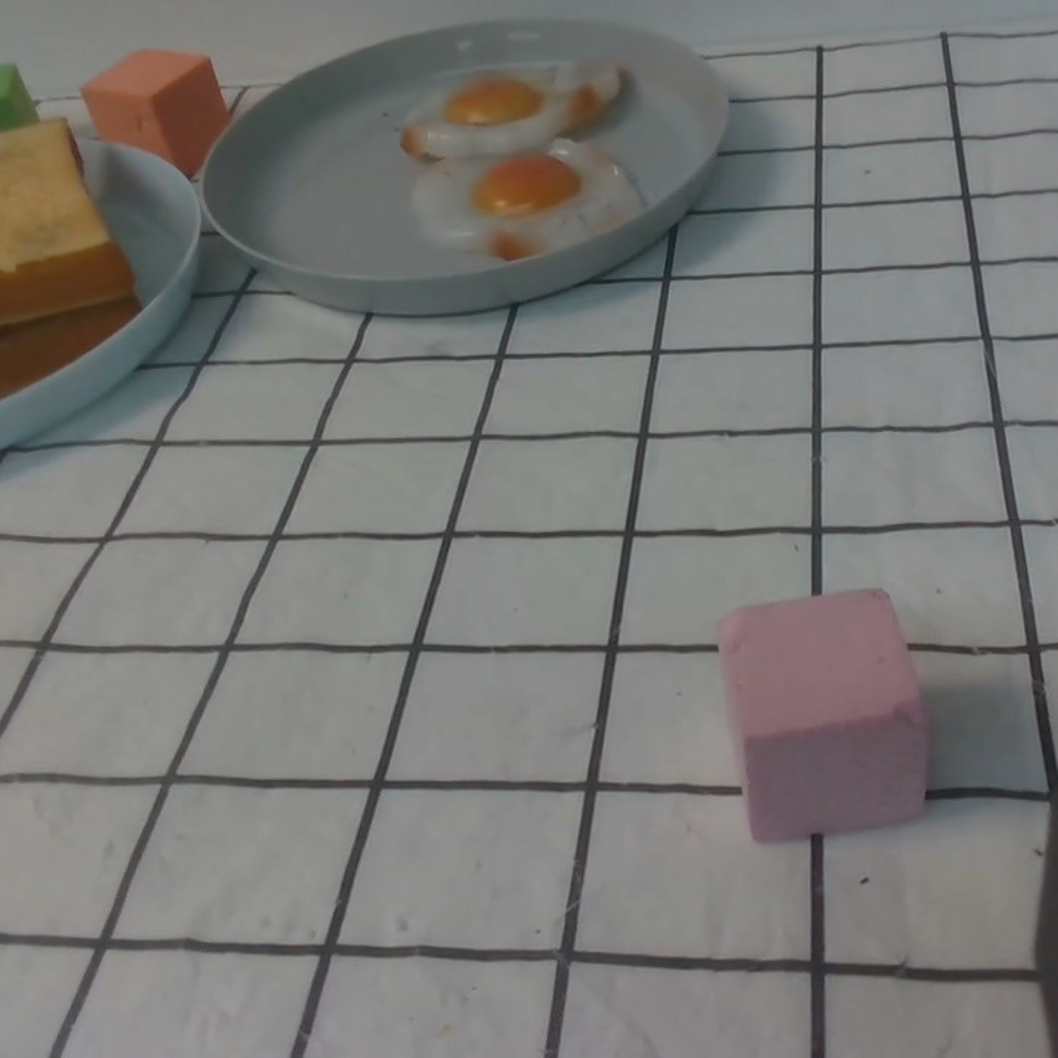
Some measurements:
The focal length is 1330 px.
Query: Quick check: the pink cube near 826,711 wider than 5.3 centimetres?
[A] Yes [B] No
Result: [B] No
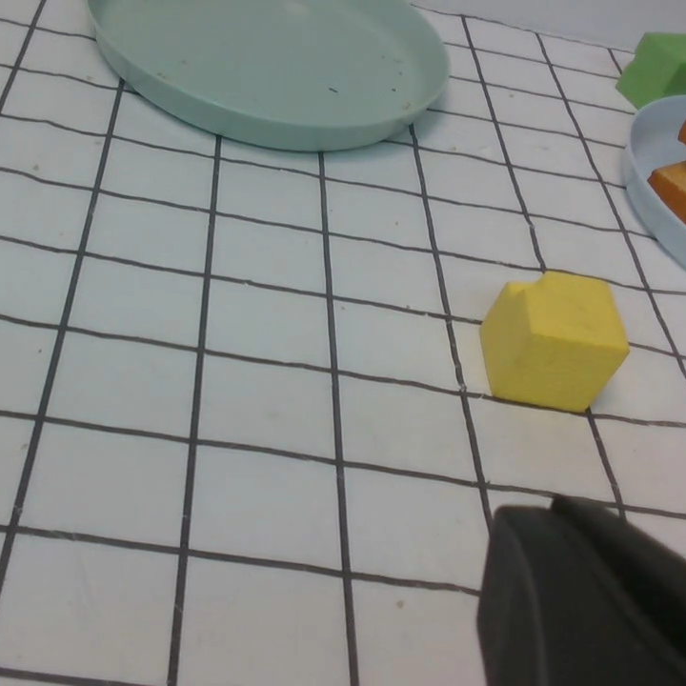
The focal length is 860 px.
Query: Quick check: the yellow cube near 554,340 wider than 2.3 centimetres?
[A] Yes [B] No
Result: [A] Yes
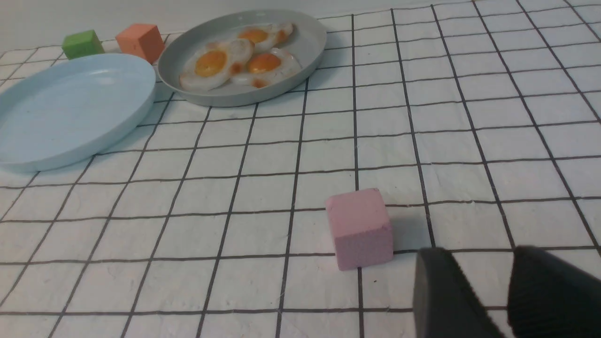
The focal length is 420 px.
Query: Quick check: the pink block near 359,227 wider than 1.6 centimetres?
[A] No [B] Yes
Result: [B] Yes
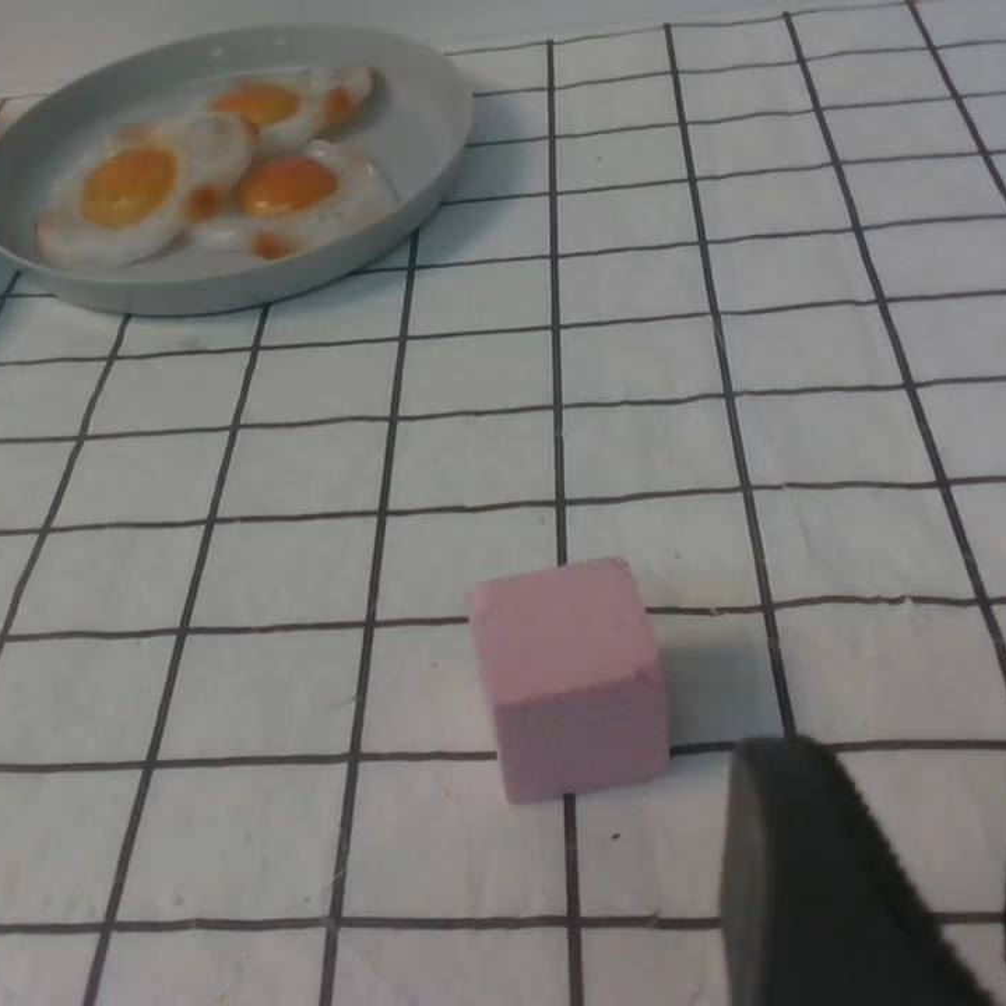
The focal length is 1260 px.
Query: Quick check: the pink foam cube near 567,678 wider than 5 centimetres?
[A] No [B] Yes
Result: [A] No
